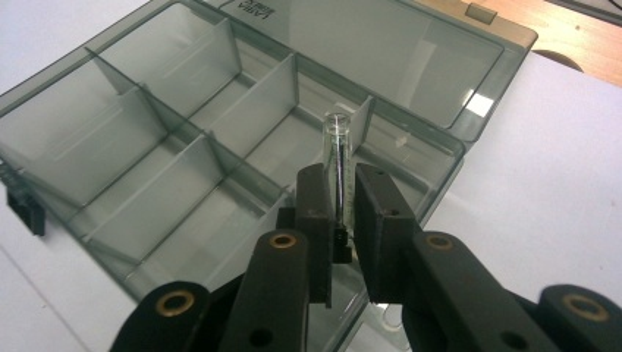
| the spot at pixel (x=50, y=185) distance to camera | 0.148 metres |
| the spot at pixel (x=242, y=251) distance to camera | 0.103 metres |
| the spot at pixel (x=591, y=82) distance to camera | 0.206 metres |
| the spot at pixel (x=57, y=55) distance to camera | 0.227 metres |
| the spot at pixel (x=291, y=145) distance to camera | 0.187 metres |
